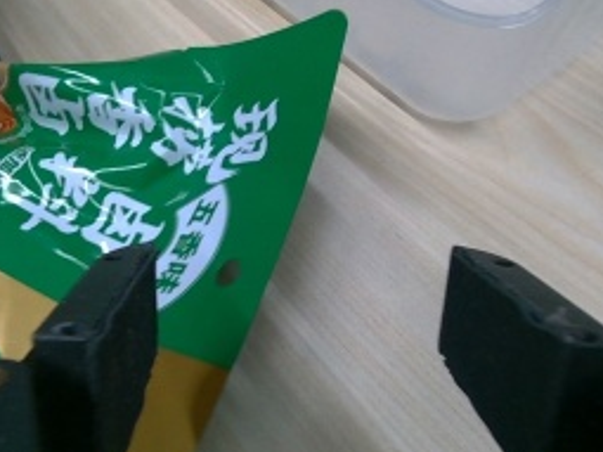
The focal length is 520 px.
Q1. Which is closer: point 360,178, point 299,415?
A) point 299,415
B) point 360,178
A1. A

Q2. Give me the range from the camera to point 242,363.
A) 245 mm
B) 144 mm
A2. B

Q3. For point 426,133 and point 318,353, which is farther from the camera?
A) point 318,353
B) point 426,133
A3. B

